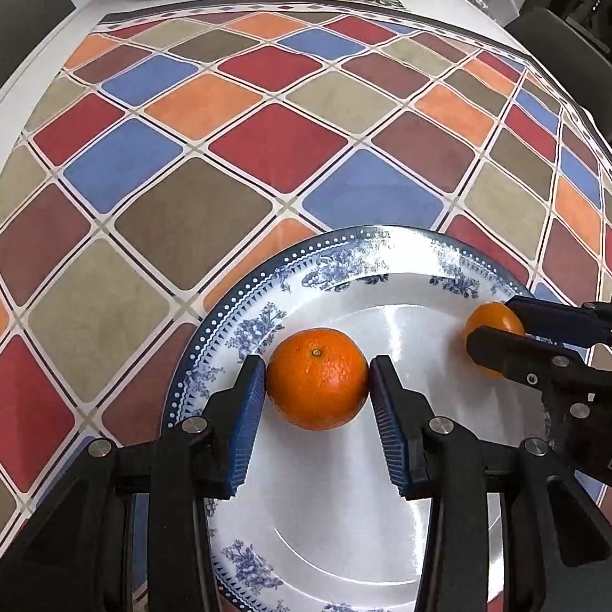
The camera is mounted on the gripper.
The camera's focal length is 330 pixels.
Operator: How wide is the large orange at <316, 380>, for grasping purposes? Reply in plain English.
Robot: For the large orange at <316, 380>, the width is 3.7 cm.
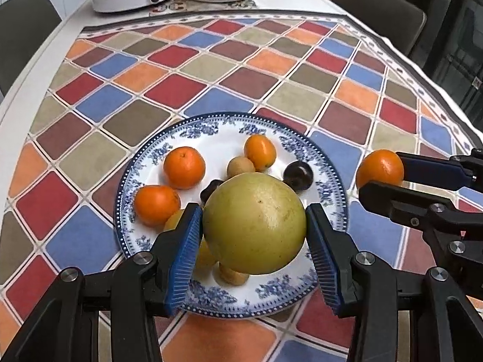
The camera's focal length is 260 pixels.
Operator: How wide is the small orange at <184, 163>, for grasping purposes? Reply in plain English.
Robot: For the small orange at <184, 163>, the width is 3.8 cm.
